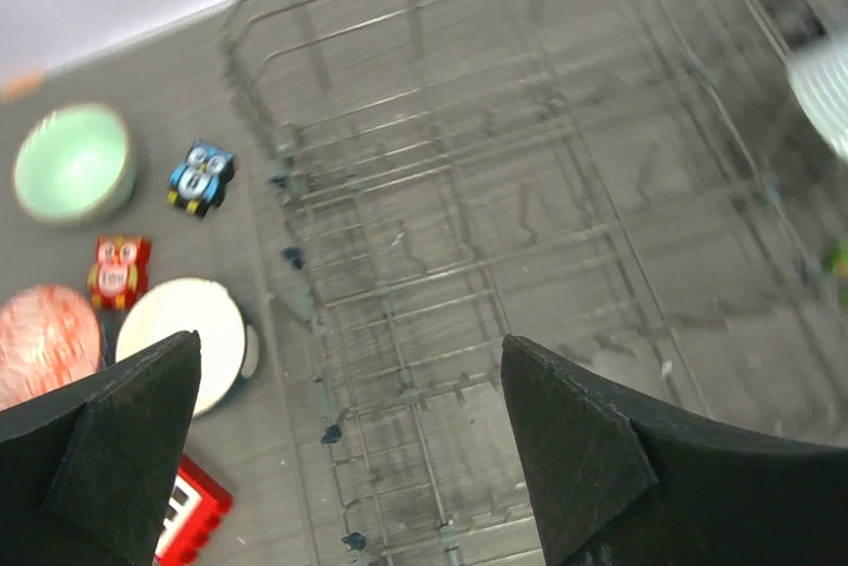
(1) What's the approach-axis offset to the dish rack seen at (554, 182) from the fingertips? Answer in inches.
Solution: 11 in
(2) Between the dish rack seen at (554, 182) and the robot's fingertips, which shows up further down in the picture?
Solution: the robot's fingertips
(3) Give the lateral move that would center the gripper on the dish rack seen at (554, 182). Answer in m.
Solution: right 0.18 m
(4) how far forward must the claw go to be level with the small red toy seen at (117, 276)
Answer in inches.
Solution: 9 in
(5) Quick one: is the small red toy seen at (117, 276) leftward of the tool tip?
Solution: yes
